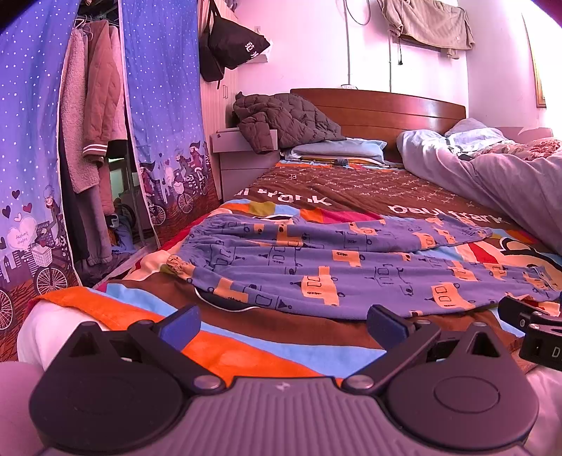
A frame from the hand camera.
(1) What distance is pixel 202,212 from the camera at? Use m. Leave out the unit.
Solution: 1.21
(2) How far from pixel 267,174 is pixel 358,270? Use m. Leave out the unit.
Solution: 0.80
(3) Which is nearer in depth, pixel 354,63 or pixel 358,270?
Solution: pixel 358,270
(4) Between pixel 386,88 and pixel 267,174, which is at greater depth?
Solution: pixel 386,88
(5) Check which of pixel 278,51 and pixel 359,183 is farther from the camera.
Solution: pixel 278,51
